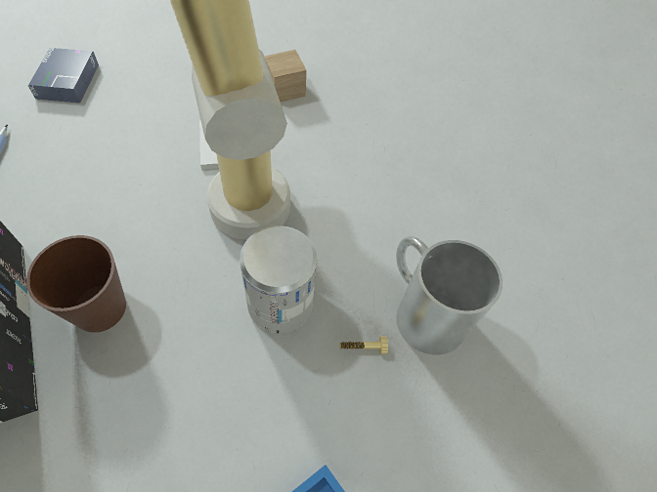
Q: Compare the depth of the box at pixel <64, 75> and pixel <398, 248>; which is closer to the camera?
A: pixel <398, 248>
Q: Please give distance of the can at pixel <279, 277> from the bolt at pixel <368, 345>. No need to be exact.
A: around 14 centimeters
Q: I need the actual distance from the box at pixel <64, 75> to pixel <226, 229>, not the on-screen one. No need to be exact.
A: around 37 centimeters
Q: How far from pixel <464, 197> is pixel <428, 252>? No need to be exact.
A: around 21 centimeters
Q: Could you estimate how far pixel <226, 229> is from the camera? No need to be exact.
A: around 59 centimeters
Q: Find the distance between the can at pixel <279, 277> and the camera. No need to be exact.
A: around 46 centimeters
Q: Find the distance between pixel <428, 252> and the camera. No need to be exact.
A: around 48 centimeters
